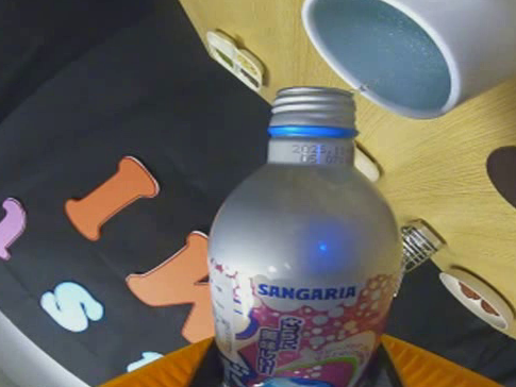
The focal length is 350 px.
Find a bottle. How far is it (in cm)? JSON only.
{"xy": [305, 281], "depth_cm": 9.1}
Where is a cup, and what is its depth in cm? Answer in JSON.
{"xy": [447, 31], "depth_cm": 7.6}
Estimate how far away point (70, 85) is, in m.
0.76
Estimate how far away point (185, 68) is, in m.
0.79
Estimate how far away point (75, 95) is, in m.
0.77
